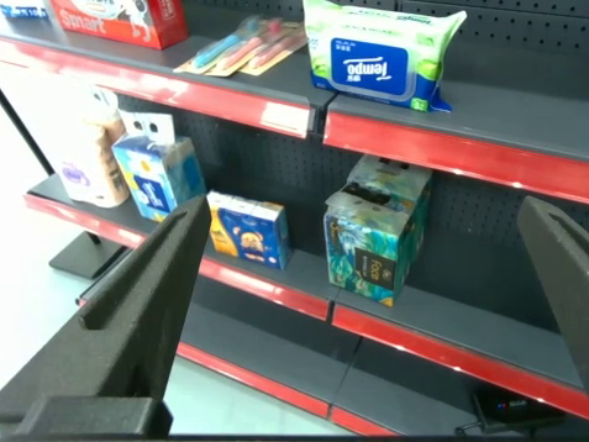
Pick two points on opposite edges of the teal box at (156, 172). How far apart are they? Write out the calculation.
Physical size ≈ 14.5 cm
Opposite edges: (128, 185), (195, 156)
Size in pixels = √((195 − 128)² + (185 − 156)²) = 73 px
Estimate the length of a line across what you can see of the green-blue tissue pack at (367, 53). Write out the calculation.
Physical size ≈ 15.7 cm
Opposite edges: (309, 48), (442, 61)
Size in pixels = √((442 − 309)² + (61 − 48)²) = 134 px
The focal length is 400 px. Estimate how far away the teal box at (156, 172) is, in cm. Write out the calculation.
Depth = focal length × physical size / size in pixels = 400 × 14.5 / 73 = 79.5 cm
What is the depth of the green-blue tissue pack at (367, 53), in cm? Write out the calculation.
Depth = focal length × physical size / size in pixels = 400 × 15.7 / 134 = 46.9 cm
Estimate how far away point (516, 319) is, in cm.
70.5
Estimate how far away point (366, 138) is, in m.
0.46
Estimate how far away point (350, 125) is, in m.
0.47
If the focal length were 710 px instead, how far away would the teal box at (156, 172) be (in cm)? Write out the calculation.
Depth = focal length × physical size / size in pixels = 710 × 14.5 / 73 = 141.0 cm
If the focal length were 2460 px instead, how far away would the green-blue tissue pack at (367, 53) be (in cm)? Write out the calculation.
Depth = focal length × physical size / size in pixels = 2460 × 15.7 / 134 = 288.2 cm
